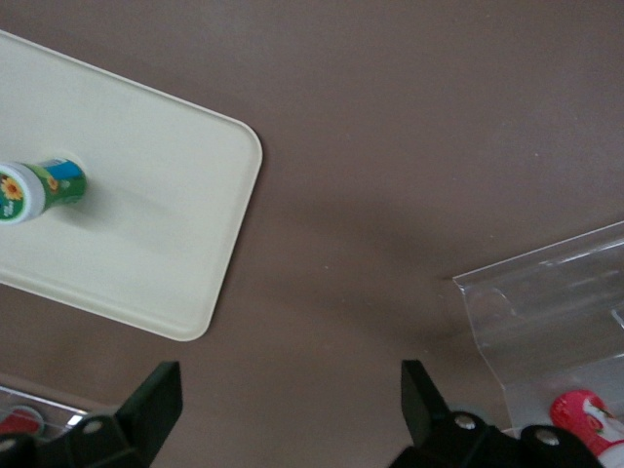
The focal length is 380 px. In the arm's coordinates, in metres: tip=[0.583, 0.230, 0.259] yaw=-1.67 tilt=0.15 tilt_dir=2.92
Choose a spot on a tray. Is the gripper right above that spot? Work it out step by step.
Tray: pixel (135, 255)
Where the gripper would land: (313, 215)
Offset right in the image ≈ -0.205 m
Offset up in the image ≈ -0.043 m
Image right, in the arm's axes = (cos(yaw), sin(yaw)) = (cos(-1.67), sin(-1.67)) = (-0.099, -0.995)
Image up, in the arm's axes = (-sin(yaw), cos(yaw)) = (0.995, -0.099)
Move = offset right × image right + offset up × image up = -0.205 × (-0.099, -0.995) + (-0.043) × (0.995, -0.099) = (-0.022, 0.208) m
New position = tip + move = (0.583, 0.230) + (-0.022, 0.208) = (0.561, 0.438) m
Length of the move = √((-0.022)² + 0.208²) = 0.209 m
Lined up (within 0.02 m)? 0.209 ≥ 0.02, so no
